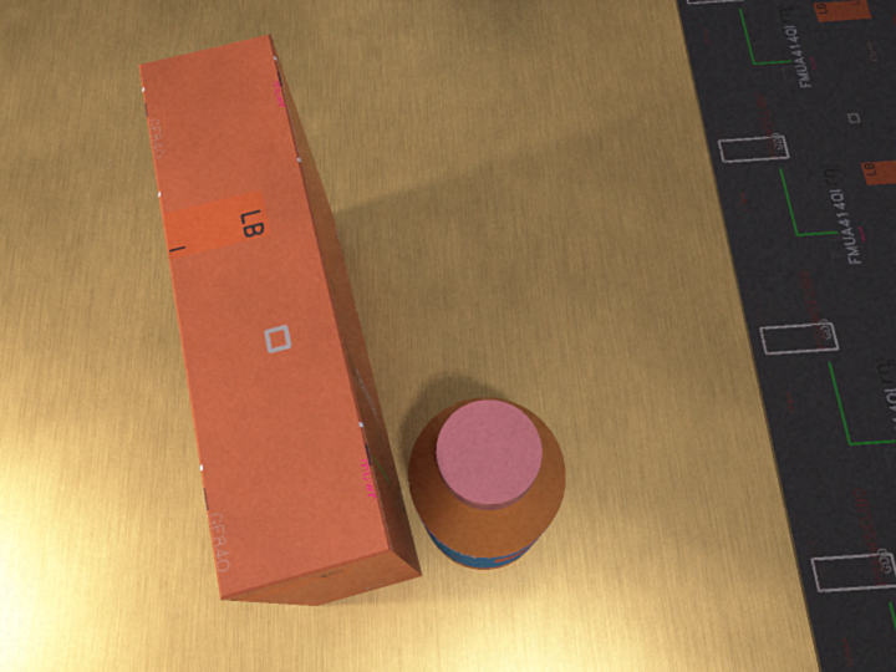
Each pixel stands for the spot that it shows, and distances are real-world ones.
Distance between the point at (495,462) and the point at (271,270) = 0.09 m
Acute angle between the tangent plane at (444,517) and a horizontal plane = 61 degrees
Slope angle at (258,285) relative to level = 0 degrees
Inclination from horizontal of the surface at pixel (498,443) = 0 degrees
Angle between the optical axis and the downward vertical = 21 degrees
